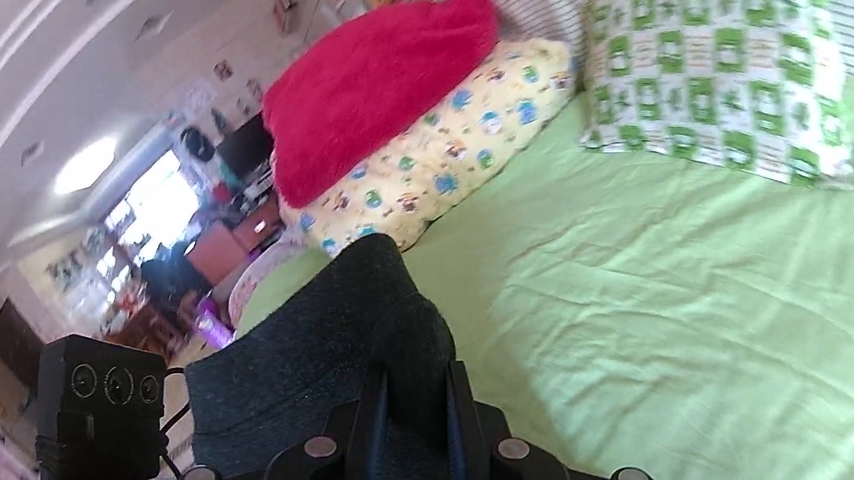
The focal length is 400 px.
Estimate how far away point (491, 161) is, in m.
0.554
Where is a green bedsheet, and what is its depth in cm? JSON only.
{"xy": [730, 334], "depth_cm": 20.3}
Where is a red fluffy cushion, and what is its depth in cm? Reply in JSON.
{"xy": [372, 76], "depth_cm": 52.9}
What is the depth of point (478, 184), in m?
0.565
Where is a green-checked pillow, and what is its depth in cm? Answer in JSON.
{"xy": [715, 62], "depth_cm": 24.5}
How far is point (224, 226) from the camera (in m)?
2.301
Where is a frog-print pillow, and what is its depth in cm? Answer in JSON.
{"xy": [461, 143], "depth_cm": 54.3}
